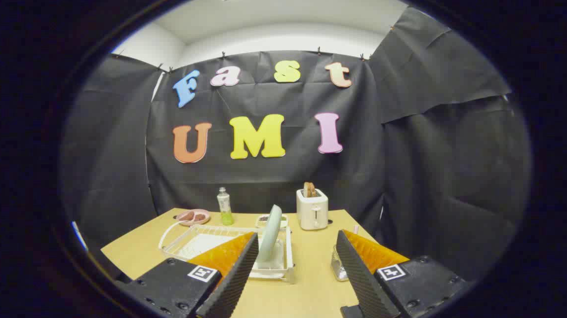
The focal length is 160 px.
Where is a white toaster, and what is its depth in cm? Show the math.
Position in the image: (312, 209)
Opposite edges: (297, 209), (327, 209)
Apparent span = 327 - 297 = 30 px
Real span ≈ 13.4 cm
Distance = focal length * real span / apparent span = 160 * 13.4 / 30 = 71.5 cm
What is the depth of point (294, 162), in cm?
100.5
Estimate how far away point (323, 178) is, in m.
1.03
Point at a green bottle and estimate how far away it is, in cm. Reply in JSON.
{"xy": [224, 206], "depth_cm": 71.7}
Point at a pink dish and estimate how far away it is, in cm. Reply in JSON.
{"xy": [197, 219], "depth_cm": 69.4}
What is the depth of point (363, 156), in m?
1.04
